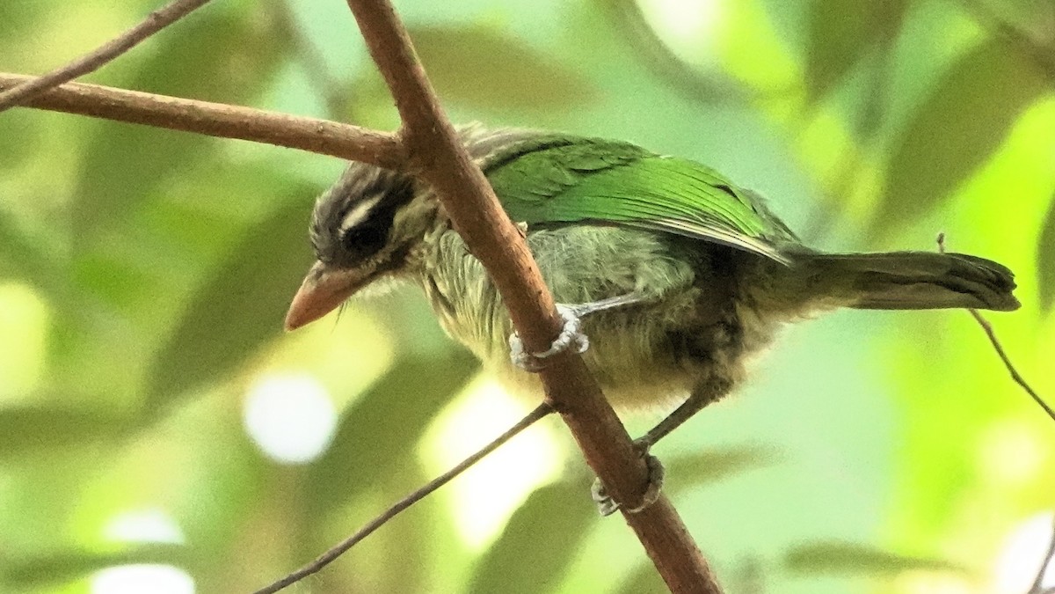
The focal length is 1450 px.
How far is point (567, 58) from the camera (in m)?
0.400
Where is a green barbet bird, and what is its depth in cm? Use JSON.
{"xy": [618, 264], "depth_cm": 31.3}
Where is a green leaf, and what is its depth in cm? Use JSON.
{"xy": [236, 303], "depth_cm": 40.6}
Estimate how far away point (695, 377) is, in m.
0.327
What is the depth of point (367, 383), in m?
0.415
